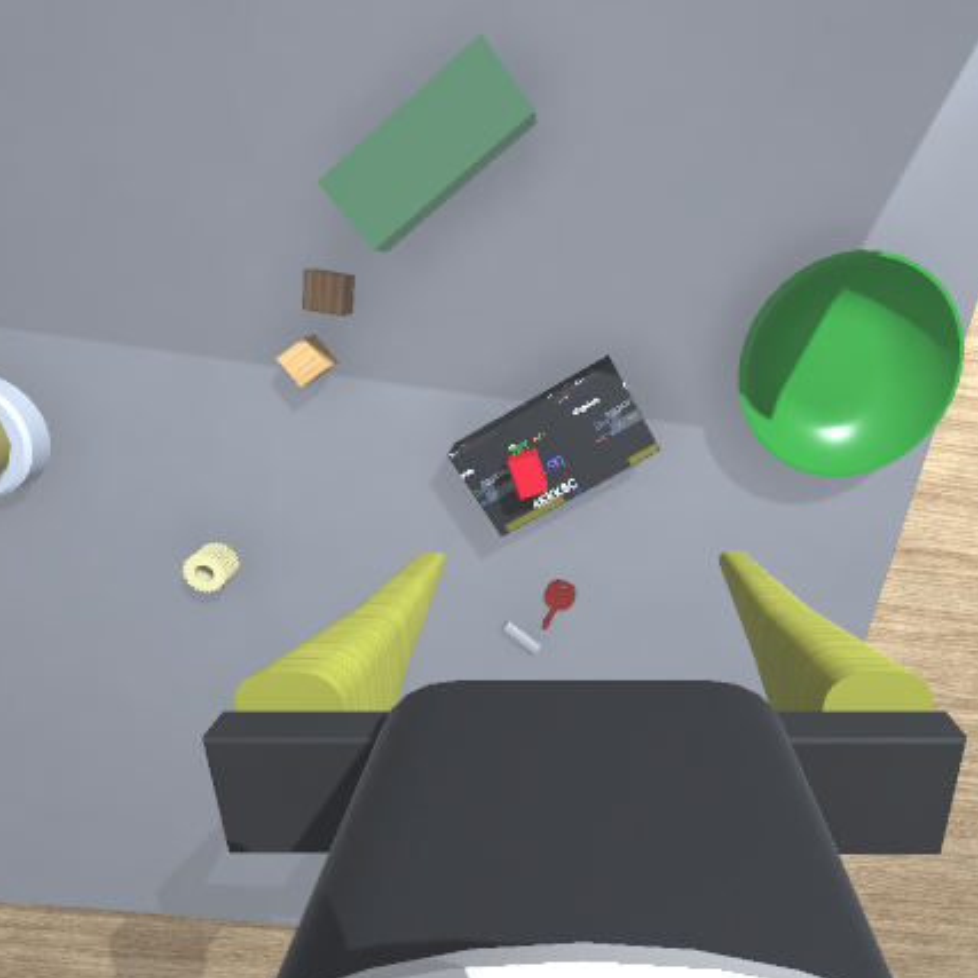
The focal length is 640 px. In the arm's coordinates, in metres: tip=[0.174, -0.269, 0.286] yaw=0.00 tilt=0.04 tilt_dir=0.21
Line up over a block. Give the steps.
Block: pixel (527, 475)
Where the gripper would land: (564, 362)
Error right in the image ≈ -0.026 m
Error up in the image ≈ -0.066 m
Image right, in the arm's axes = (cos(yaw), sin(yaw)) = (cos(0.00), sin(0.00)) = (1.000, 0.000)
Image up, in the arm's axes = (-sin(yaw), cos(yaw)) = (0.000, 1.000)
Move = error right × image right + error up × image up = -0.026 × (1.000, 0.000) + (-0.066) × (0.000, 1.000) = (-0.026, -0.066) m
Target = tip + move = (0.174, -0.269) + (-0.026, -0.066) = (0.148, -0.335) m
Length of the move = √((-0.026)² + (-0.066)²) = 0.071 m
Lined up before moving (within 0.02 m)? 0.071 ≥ 0.02, so no
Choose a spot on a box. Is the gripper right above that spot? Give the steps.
Box: pixel (564, 440)
Where the gripper would land: (564, 362)
Error right in the image ≈ -0.001 m
Error up in the image ≈ -0.049 m
Image right, in the arm's axes = (cos(yaw), sin(yaw)) = (cos(0.00), sin(0.00)) = (1.000, 0.000)
Image up, in the arm's axes = (-sin(yaw), cos(yaw)) = (0.000, 1.000)
Move = error right × image right + error up × image up = -0.001 × (1.000, 0.000) + (-0.049) × (0.000, 1.000) = (-0.001, -0.049) m
Target = tip + move = (0.174, -0.269) + (-0.001, -0.049) = (0.173, -0.318) m
Length of the move = √((-0.001)² + (-0.049)²) = 0.049 m
Lined up (within 0.02 m)? 0.049 ≥ 0.02, so no
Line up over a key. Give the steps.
Key: pixel (557, 598)
Where the gripper would land: (564, 362)
Error right in the image ≈ -0.008 m
Error up in the image ≈ -0.188 m
Image right, in the arm's axes = (cos(yaw), sin(yaw)) = (cos(0.00), sin(0.00)) = (1.000, 0.000)
Image up, in the arm's axes = (-sin(yaw), cos(yaw)) = (0.000, 1.000)
Move = error right × image right + error up × image up = -0.008 × (1.000, 0.000) + (-0.188) × (0.000, 1.000) = (-0.008, -0.188) m
Target = tip + move = (0.174, -0.269) + (-0.008, -0.188) = (0.166, -0.457) m
Length of the move = √((-0.008)² + (-0.188)²) = 0.188 m
Lined up before moving (within 0.02 m)? 0.188 ≥ 0.02, so no
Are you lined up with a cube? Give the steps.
Cube: pixel (308, 360)
Where the gripper would land: (564, 362)
Error right in the image ≈ -0.173 m
Error up in the image ≈ 0.007 m
Image right, in the arm's axes = (cos(yaw), sin(yaw)) = (cos(0.00), sin(0.00)) = (1.000, 0.000)
Image up, in the arm's axes = (-sin(yaw), cos(yaw)) = (0.000, 1.000)
Move = error right × image right + error up × image up = -0.173 × (1.000, 0.000) + 0.007 × (0.000, 1.000) = (-0.173, 0.007) m
Target = tip + move = (0.174, -0.269) + (-0.173, 0.007) = (0.001, -0.262) m
Length of the move = √((-0.173)² + 0.007²) = 0.173 m
Lined up (within 0.02 m)? 0.173 ≥ 0.02, so no
